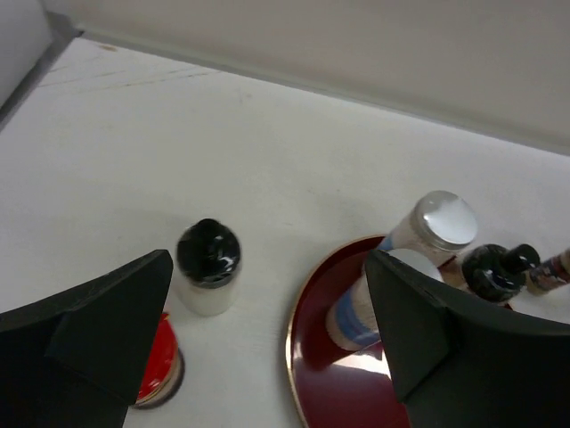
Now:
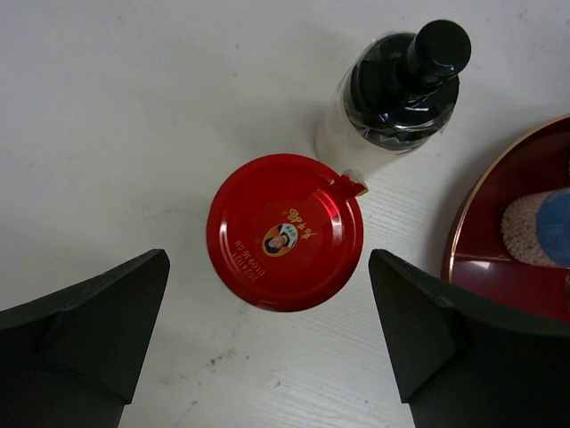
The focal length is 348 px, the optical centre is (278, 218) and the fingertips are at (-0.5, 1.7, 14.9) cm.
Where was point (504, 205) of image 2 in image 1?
[326, 311]
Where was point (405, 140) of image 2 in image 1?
[212, 282]
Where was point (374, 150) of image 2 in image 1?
[208, 291]
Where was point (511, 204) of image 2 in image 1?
[329, 310]
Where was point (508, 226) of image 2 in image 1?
[328, 326]
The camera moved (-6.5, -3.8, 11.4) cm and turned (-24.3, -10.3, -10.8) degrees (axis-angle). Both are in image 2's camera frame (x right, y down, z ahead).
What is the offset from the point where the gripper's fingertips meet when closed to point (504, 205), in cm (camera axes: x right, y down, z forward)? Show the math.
Match in image 1: (326, 311)
Lens distortion: small
With the camera's turn undone = (326, 311) rotated by (24.3, 10.3, 10.8) degrees = (386, 175)
Disparity in x = 386 - 504 = -118 px
Pixels from centre = 386 - 278 = 108 px
Depth = (focal length * move right - pixels from centre * move ahead) / disparity = (348 * (-6.5) - 108 * 11.4) / (-118) = (-2262 - 1231.2) / (-118) = -3493.2 / (-118) = 29.6 cm
Right of the camera ~ 19.5 cm
Down from the camera ~ -1.2 cm
From the fingertips = (right, down, depth) - fingertips = (19.5, -1.2, 29.6) - (-0.5, 1.7, 14.9) = (20.0, -2.9, 14.7) cm
Between the fingers? no
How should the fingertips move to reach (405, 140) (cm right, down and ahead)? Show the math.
Match in image 1: (212, 282)
Lens distortion: small
With the camera's turn undone = (212, 282) rotated by (24.3, 10.3, 10.8) degrees = (279, 125)
Disparity in x = 279 - 405 = -126 px
Pixels from centre = 279 - 278 = 1 px
Depth = (focal length * move right - pixels from centre * move ahead) / disparity = (348 * (-6.5) - 1 * 11.4) / (-126) = (-2262 - 11.4) / (-126) = -2273.4 / (-126) = 18.0 cm
Right of the camera = (x - centre x) * depth / focal length = (405 - 278) * 18.0 / 348 = 6.6 cm
Down from the camera = (y - centre y) * depth / focal length = (140 - 218) * 18.0 / 348 = -4.0 cm
From the fingertips = (right, down, depth) - fingertips = (6.6, -4.0, 18.0) - (-0.5, 1.7, 14.9) = (7.1, -5.7, 3.1) cm
Between the fingers? no
